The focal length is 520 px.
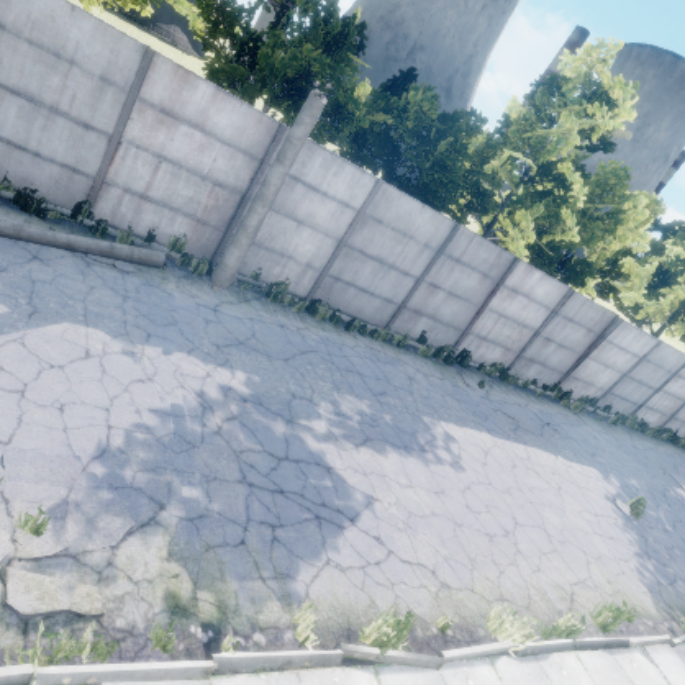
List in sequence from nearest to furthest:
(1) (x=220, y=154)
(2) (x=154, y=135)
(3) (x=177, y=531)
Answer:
1. (3) (x=177, y=531)
2. (2) (x=154, y=135)
3. (1) (x=220, y=154)

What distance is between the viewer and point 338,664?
5.62 metres

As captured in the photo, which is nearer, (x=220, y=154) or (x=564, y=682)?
(x=564, y=682)

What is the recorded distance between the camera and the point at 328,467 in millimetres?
8529

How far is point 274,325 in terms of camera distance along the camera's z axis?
11.9 meters

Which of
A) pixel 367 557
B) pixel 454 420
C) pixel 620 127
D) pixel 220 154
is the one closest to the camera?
pixel 367 557

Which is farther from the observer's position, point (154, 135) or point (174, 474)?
point (154, 135)

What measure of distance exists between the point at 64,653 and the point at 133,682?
0.62m

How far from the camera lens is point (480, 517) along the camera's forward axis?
9964 mm

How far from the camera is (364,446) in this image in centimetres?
971

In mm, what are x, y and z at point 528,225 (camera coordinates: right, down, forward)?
(6111, -3898, 17528)

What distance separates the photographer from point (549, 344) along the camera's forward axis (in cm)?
1921

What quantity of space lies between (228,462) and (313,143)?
25.6 feet

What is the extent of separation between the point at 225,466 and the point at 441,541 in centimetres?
380

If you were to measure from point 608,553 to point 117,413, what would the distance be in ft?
34.8

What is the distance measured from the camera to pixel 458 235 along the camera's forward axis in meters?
15.1

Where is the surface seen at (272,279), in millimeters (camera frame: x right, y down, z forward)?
(-1840, -1664, 13575)

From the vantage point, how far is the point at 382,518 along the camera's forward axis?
27.0 ft

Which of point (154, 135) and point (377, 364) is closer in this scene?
point (154, 135)

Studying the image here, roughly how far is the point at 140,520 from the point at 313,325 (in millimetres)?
7968

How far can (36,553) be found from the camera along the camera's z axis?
4797 mm

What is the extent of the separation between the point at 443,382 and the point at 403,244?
4.01m

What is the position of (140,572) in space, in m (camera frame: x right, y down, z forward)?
(-2.04, 2.31, 5.25)
